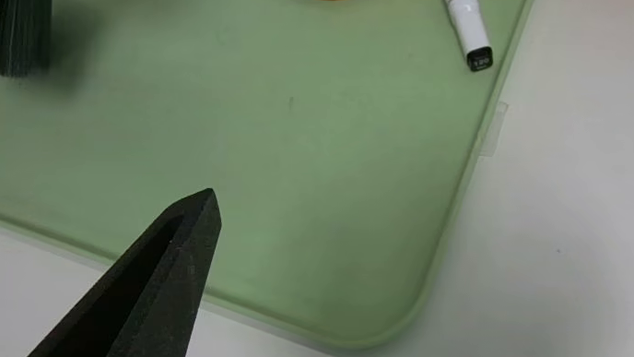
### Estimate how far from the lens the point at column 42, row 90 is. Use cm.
That's 39.0 cm.

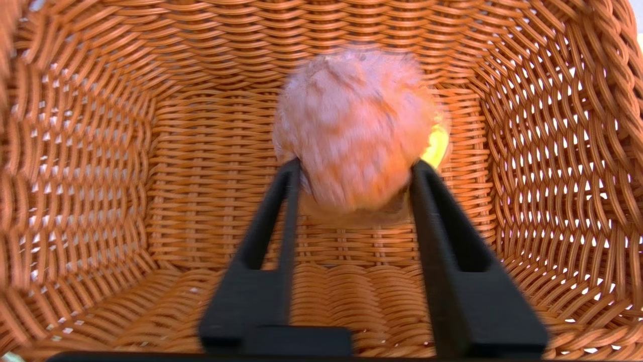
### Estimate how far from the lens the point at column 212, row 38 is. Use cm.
That's 19.2 cm.

